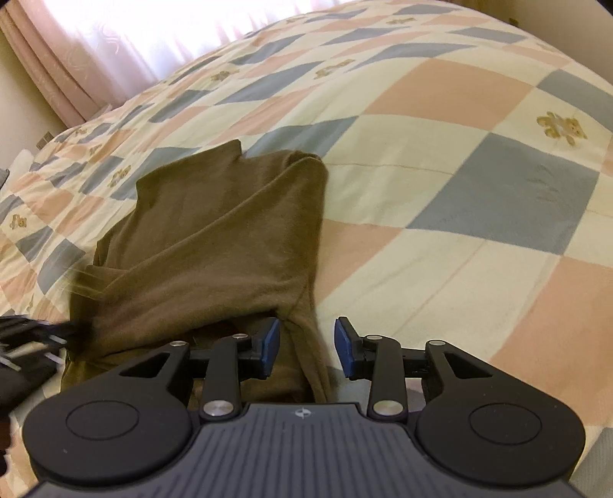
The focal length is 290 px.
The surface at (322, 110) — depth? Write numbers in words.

Three hundred twenty-six millimetres.

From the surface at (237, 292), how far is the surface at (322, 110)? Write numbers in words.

Two hundred fifty-seven millimetres.

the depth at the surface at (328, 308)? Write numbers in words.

Two hundred eighteen millimetres.

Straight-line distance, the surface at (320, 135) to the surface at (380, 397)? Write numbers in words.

Three hundred two millimetres.

